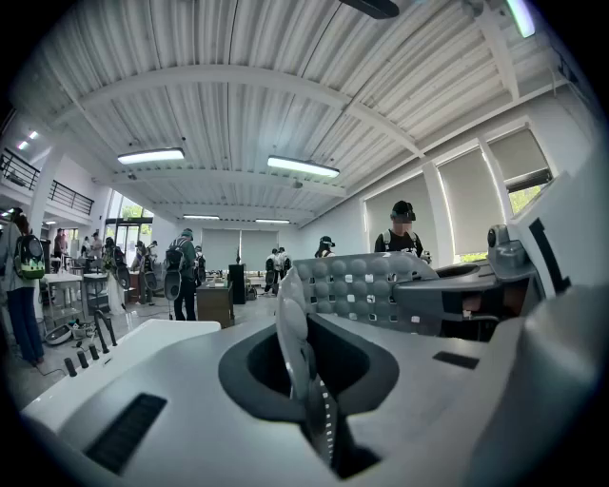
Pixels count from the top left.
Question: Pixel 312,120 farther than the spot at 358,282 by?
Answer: roughly 138 centimeters

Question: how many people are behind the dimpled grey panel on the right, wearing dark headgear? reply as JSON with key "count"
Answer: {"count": 2}

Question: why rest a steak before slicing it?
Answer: Resting lets the juices settle back into the meat, so less runs out when you cut it.

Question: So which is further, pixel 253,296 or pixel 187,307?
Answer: pixel 253,296

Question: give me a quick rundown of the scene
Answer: It's a large, bright indoor hall with a white corrugated ceiling and shaded windows along the right wall. Several people are standing around, many of them wearing backpacks, with tables spread across the room. Smooth grey equipment fills the foreground.

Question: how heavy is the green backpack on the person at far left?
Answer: can't tell from a photo

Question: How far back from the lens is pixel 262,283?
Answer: roughly 543 centimeters

